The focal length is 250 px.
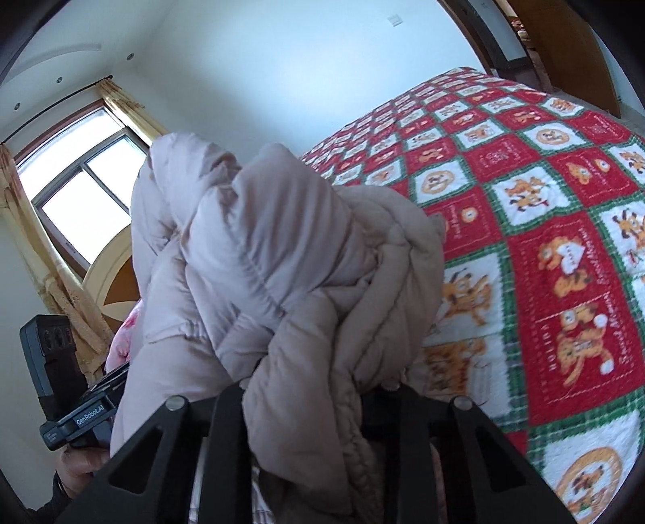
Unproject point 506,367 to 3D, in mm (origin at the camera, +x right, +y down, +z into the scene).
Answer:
(120, 58, 112)

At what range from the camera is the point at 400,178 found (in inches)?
13.98

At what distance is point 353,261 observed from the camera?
0.083m

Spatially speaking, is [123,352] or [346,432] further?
[123,352]

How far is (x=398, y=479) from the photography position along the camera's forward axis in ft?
0.132

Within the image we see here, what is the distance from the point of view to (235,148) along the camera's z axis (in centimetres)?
216.2

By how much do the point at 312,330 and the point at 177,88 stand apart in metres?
2.818

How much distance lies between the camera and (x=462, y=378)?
13.1 cm

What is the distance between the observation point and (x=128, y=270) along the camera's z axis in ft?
4.150

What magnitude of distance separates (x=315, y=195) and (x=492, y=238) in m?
0.186

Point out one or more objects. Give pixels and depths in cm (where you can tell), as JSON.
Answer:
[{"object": "bedspread", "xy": [545, 202]}, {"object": "curved headboard", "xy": [117, 274], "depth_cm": 119.5}, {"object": "window", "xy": [80, 193]}]

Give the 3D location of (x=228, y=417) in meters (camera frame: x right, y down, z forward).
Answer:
(-0.025, 0.042, 0.061)

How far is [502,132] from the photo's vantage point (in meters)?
0.239

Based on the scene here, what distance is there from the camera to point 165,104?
5.609ft

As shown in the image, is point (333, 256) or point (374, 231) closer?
point (333, 256)

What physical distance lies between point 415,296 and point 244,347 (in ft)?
0.222

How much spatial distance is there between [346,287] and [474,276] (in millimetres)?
146

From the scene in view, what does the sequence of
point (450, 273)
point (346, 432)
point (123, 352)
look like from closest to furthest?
point (346, 432)
point (450, 273)
point (123, 352)
